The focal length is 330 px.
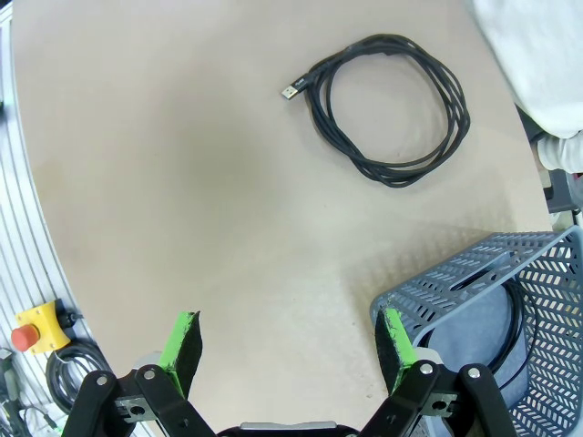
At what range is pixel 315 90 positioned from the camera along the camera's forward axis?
12.33 inches

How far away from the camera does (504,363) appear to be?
0.36 m

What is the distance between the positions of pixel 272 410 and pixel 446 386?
30.8cm

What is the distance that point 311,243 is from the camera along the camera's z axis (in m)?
0.33

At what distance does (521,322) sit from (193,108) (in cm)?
47.9

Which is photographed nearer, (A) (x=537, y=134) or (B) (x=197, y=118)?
(B) (x=197, y=118)

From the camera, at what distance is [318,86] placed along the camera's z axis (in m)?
0.31

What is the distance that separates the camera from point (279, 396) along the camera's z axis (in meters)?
0.34

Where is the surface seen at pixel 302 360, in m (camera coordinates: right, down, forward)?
(0.013, 0.145, 0.338)

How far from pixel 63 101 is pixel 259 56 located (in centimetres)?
23.4

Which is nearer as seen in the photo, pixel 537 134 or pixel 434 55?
pixel 434 55

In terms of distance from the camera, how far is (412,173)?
1.068 feet

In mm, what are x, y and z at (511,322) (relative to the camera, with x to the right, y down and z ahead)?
(291, 127, 355)

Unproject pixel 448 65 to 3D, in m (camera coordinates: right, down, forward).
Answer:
(0.193, -0.198, 0.339)

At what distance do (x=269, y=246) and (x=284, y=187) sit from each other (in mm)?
61

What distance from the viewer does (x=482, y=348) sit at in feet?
1.16

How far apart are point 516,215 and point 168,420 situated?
43.5 centimetres

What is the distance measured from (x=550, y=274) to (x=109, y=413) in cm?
40.3

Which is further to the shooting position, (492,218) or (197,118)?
(492,218)

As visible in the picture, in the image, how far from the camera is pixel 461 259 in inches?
12.71

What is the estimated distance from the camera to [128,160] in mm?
312
